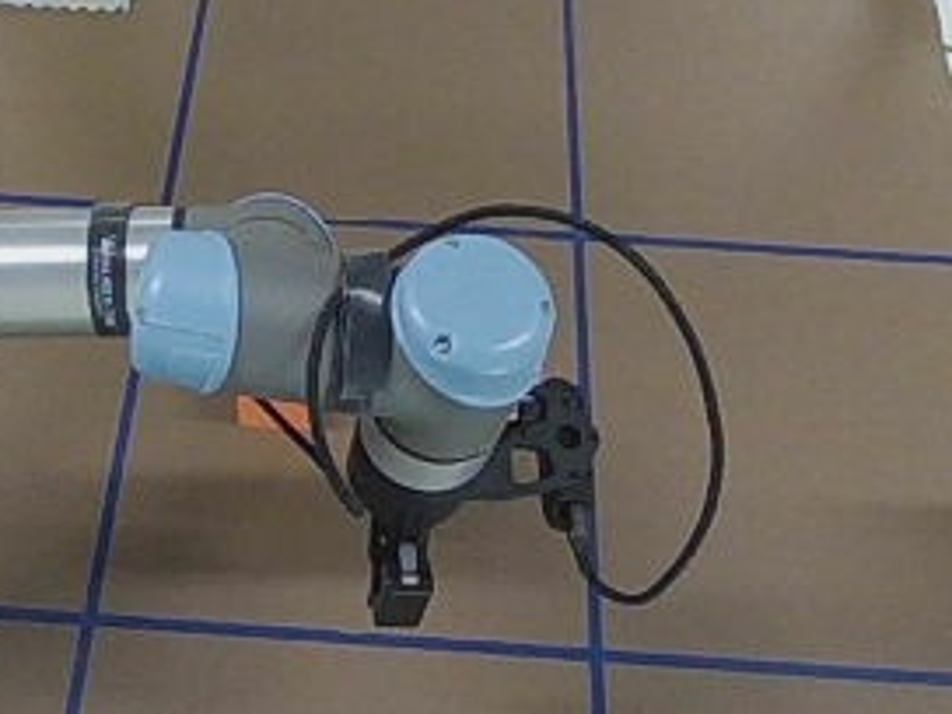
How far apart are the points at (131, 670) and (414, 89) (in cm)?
64.9
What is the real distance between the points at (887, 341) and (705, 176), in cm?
23.3
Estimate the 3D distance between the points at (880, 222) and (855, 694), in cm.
46.7
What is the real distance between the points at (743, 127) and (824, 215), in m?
0.12
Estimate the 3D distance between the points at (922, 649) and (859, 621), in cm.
4.9
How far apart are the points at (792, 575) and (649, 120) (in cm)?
48.5
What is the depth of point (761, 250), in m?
1.23
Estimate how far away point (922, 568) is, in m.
1.05
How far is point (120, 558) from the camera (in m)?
1.05
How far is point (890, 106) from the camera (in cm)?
132.8
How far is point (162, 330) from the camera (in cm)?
58.3
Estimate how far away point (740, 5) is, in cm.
141.7
